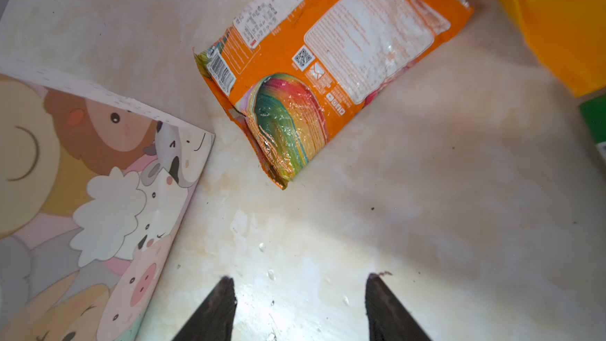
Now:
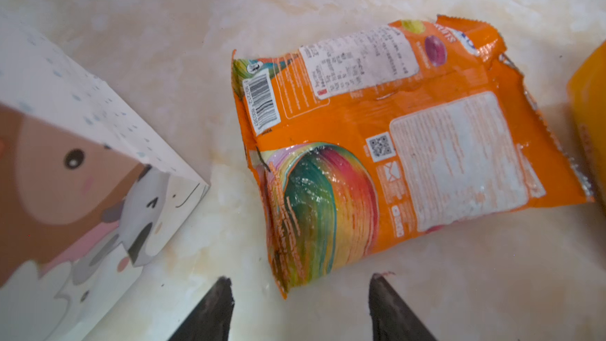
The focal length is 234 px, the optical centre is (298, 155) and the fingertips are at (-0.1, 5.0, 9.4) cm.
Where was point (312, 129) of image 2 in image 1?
[256, 71]
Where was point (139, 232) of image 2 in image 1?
[171, 161]
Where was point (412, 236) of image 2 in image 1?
[356, 110]
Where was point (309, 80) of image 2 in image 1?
[243, 39]
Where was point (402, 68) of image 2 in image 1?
out of view
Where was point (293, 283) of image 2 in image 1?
[287, 179]
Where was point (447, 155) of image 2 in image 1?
[353, 37]
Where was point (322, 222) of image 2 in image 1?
[287, 131]
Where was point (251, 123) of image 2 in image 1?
[222, 91]
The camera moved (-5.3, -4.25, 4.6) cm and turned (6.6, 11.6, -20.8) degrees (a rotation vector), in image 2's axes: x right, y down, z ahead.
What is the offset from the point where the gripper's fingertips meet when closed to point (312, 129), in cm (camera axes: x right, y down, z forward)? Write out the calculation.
Match in image 1: (256, 71)
Lens distortion: small
Corrected for the turn = (256, 71) rotated by (-6.6, -11.6, 20.8) degrees = (237, 79)
Parallax in x = 237 - 312 = -75 px
Pixels from centre = 237 - 298 = -61 px
Depth = (focal length * move right - pixels from centre * move ahead) / parallax = (234 * (-5.3) - (-61) * 4.6) / (-75) = (-1240.2 - (-280.6)) / (-75) = -959.6 / (-75) = 12.8 cm
Right of the camera = (x - centre x) * depth / focal length = (312 - 298) * 12.8 / 234 = 0.8 cm
Down from the camera = (y - centre y) * depth / focal length = (129 - 155) * 12.8 / 234 = -1.4 cm
Offset = (right, down, depth) - fingertips = (0.8, -1.4, 12.8) - (-0.1, 5.0, 9.4) = (0.9, -6.4, 3.4) cm
Between the fingers? no
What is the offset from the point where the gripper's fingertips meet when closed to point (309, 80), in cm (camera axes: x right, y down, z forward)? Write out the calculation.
Match in image 1: (243, 39)
Lens distortion: small
Corrected for the turn = (243, 39) rotated by (-6.6, -11.6, 20.8) degrees = (237, 46)
Parallax in x = 237 - 309 = -72 px
Pixels from centre = 237 - 298 = -61 px
Depth = (focal length * move right - pixels from centre * move ahead) / parallax = (234 * (-5.3) - (-61) * 4.6) / (-72) = (-1240.2 - (-280.6)) / (-72) = -959.6 / (-72) = 13.3 cm
Right of the camera ≈ 0.6 cm
Down from the camera ≈ -4.0 cm
Offset = (right, down, depth) - fingertips = (0.6, -4.0, 13.3) - (-0.1, 5.0, 9.4) = (0.7, -9.0, 3.9) cm
Between the fingers? no
